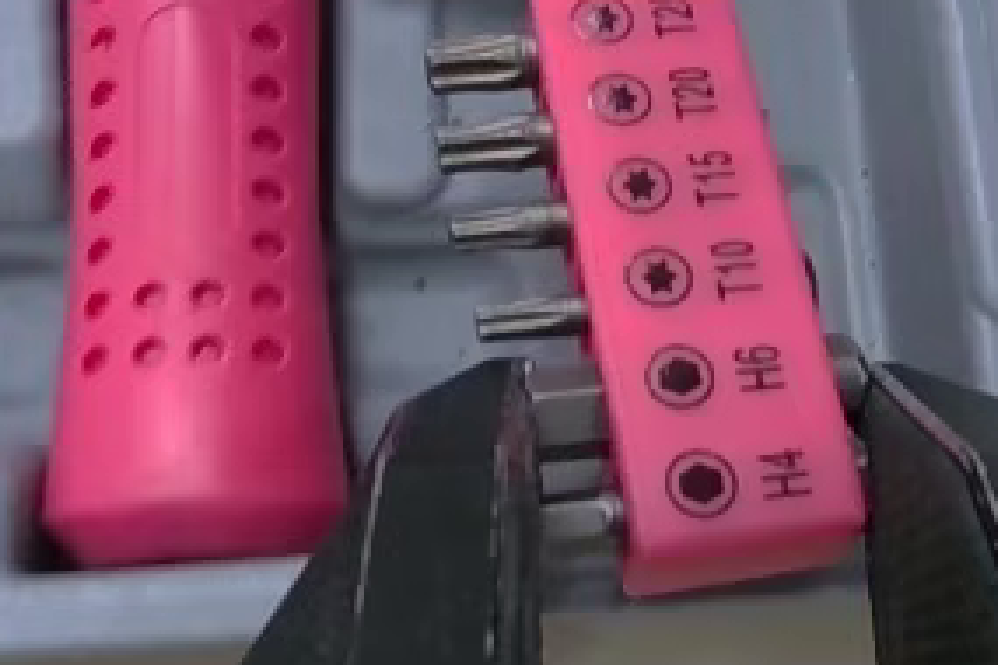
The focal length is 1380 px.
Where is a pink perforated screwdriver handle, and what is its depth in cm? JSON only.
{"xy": [197, 425], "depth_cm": 10.1}
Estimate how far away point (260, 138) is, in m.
0.111
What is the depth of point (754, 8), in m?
0.128
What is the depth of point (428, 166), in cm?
12.1
